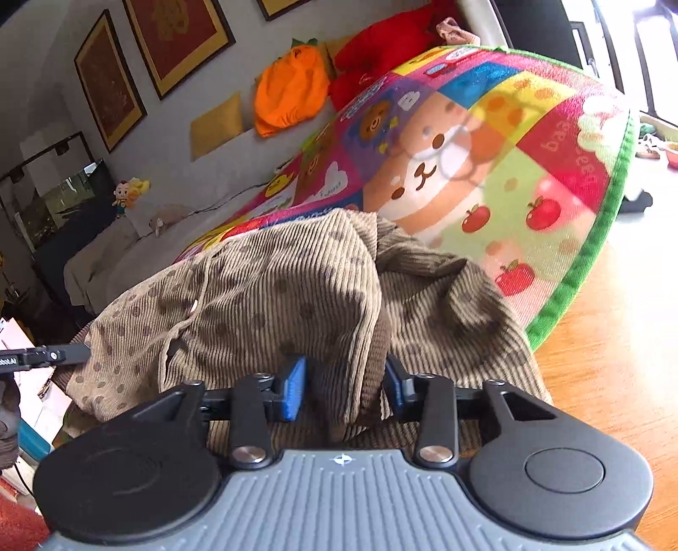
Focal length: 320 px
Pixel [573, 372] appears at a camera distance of 13.3 cm.
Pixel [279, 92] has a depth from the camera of 112.4 cm.
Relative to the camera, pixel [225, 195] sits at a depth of 146.6 cm.
